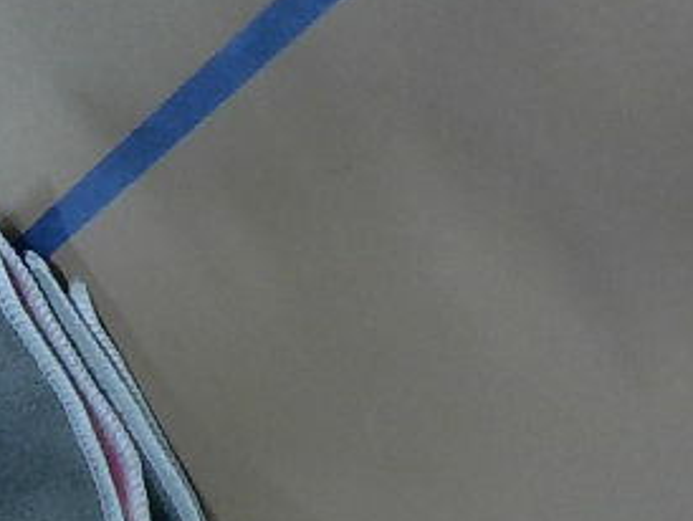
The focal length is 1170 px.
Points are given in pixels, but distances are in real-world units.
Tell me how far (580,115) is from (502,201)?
0.028m

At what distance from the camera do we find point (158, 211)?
12.21 inches

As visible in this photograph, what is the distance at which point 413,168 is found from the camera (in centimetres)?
27.2

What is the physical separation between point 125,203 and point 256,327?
0.161 ft

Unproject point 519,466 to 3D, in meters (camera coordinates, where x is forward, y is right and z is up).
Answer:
(0.285, 0.042, -0.050)

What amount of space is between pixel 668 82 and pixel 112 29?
0.141m

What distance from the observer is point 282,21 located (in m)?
0.275

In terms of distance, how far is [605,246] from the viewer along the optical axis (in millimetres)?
257

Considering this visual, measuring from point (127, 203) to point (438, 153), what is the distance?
9.3 centimetres

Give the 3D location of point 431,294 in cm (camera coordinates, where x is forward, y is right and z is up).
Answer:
(28.1, 2.0, -0.8)

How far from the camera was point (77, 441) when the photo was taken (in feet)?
1.070

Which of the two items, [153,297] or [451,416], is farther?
[153,297]

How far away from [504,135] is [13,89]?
0.141 meters

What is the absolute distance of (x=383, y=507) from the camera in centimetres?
30.8

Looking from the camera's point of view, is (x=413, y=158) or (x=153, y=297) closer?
(x=413, y=158)

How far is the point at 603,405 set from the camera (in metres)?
0.270

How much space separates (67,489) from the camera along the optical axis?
333 millimetres

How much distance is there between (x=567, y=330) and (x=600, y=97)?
55 mm

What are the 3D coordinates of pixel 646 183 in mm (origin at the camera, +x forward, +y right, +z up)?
(248, 64, 17)

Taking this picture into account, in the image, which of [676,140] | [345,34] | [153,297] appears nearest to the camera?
[676,140]

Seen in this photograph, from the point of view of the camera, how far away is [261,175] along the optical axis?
0.292 m

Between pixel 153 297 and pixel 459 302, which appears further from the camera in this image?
pixel 153 297

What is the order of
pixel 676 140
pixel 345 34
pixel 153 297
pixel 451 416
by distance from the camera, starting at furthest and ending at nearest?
pixel 153 297, pixel 451 416, pixel 345 34, pixel 676 140
